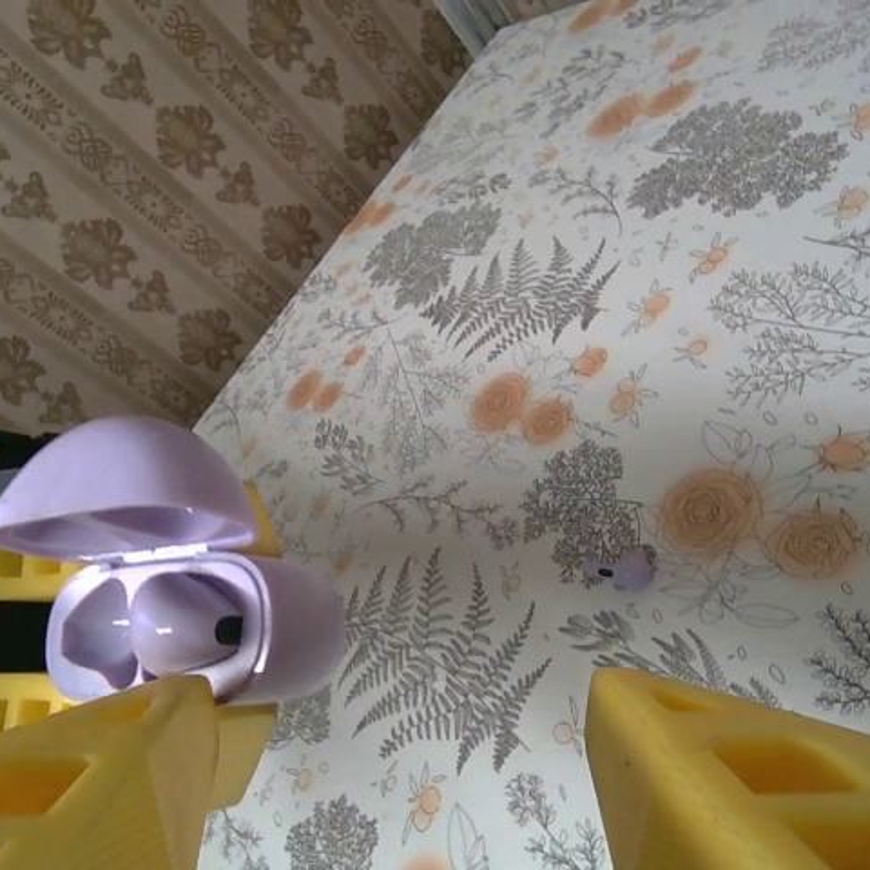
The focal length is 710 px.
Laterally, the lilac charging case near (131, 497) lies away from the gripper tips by 34 millimeters to the left.
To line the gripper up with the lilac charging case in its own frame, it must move 27 millimeters up.
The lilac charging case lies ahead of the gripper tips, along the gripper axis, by 8 millimeters.
